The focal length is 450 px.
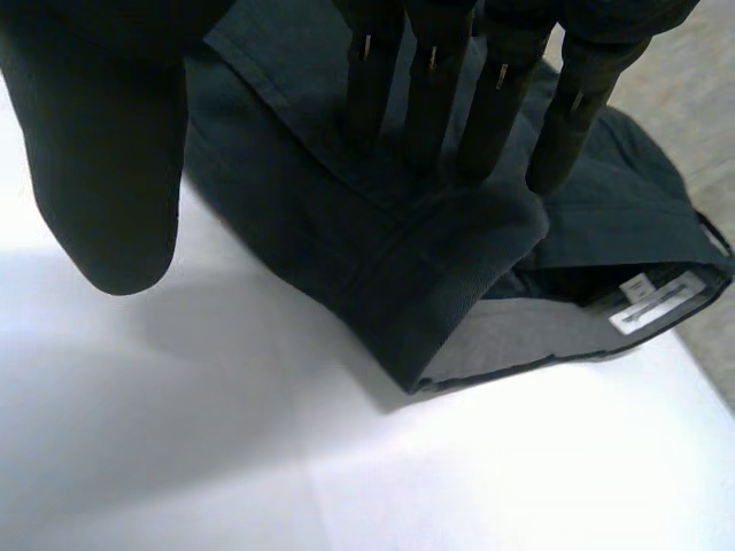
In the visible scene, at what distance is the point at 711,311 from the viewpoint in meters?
0.501

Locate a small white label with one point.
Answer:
(649, 301)
